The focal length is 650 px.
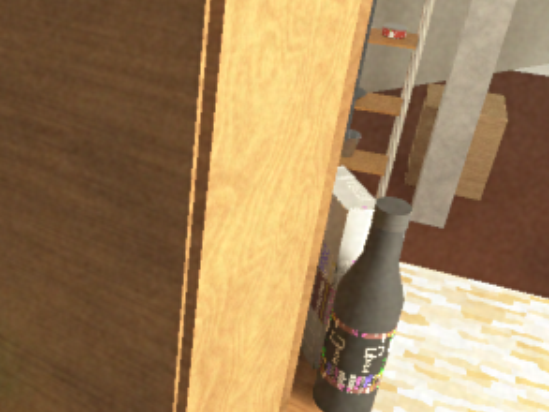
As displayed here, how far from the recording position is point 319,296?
68.7 centimetres

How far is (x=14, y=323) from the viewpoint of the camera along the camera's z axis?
393 mm

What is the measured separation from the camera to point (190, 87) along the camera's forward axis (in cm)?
26.6

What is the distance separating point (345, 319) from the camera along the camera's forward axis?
608 millimetres

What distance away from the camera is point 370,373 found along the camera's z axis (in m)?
0.632

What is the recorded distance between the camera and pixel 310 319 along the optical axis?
0.713 meters

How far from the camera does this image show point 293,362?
1.885 feet
